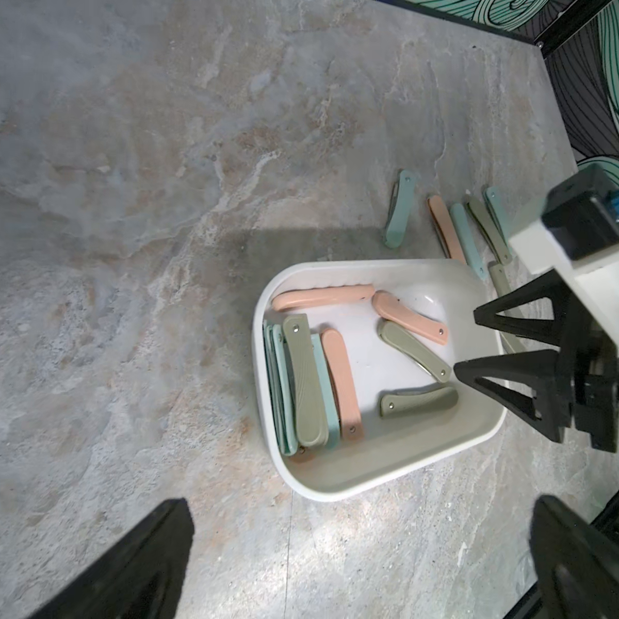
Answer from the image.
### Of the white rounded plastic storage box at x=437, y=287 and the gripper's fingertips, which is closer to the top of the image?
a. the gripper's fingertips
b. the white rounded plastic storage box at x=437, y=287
b.

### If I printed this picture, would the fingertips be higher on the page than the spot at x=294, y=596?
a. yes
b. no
a.

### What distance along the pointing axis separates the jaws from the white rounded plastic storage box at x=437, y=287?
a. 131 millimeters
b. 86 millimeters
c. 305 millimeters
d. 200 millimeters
c.

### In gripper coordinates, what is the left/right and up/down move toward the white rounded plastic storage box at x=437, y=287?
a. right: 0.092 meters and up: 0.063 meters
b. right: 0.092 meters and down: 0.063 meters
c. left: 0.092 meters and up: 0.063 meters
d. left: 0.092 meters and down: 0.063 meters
b.

